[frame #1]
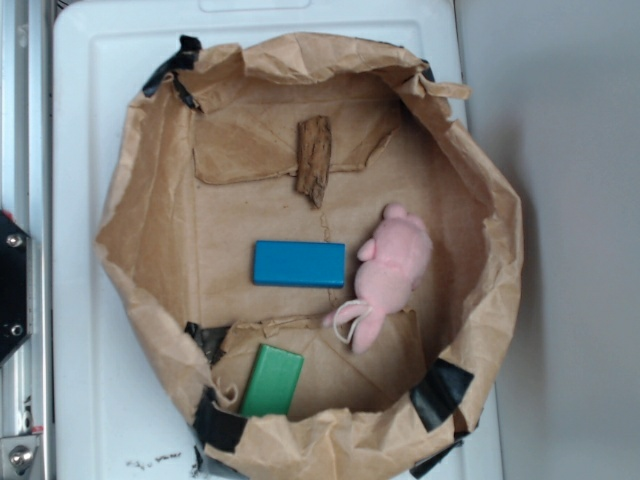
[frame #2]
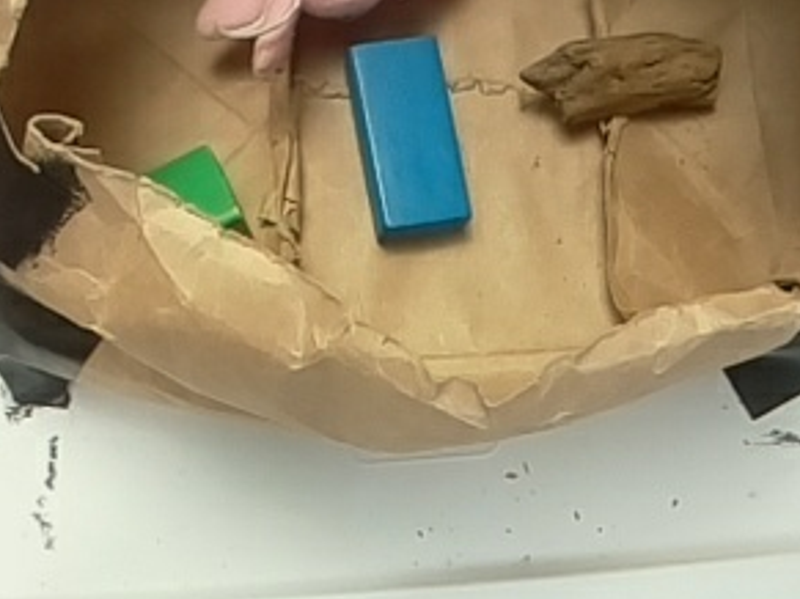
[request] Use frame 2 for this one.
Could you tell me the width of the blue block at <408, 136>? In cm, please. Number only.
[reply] 3.0
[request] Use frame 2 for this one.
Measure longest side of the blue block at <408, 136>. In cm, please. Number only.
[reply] 6.4
